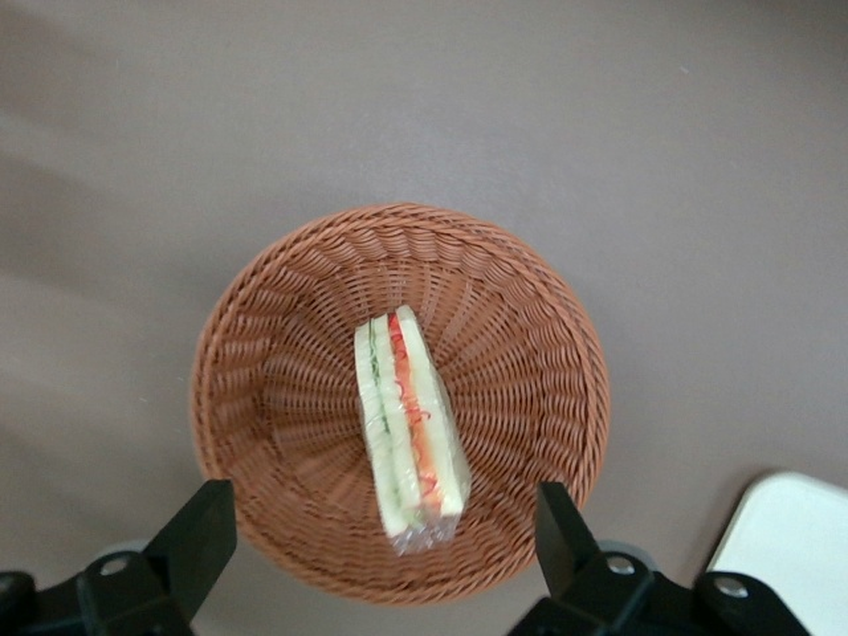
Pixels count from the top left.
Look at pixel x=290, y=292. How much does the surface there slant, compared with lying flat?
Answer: About 61°
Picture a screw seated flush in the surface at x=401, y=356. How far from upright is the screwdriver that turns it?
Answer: About 46°
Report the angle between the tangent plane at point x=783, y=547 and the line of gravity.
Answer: About 89°
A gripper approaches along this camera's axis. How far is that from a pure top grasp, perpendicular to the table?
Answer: About 9°
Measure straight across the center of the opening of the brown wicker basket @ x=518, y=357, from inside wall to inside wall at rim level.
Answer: About 273mm
